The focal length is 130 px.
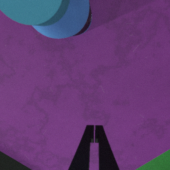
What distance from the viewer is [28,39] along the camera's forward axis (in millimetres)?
187

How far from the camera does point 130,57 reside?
0.605 feet

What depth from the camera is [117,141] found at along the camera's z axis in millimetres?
245

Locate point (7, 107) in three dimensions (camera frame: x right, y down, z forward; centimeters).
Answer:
(-13.1, 3.8, 23.2)

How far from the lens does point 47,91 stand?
21.5 cm

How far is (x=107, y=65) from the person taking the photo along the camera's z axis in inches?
7.53

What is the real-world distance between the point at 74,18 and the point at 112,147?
0.800ft

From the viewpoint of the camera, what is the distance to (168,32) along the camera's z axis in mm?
168

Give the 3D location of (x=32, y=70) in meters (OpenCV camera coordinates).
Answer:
(-0.079, -0.021, 0.204)

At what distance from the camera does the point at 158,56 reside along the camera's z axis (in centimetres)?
18.0

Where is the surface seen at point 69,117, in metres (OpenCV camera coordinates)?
(-0.026, 0.058, 0.232)

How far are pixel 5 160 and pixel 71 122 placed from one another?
401mm

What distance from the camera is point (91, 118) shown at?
0.751 feet

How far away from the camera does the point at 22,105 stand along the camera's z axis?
229 mm

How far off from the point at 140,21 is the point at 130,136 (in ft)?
0.629
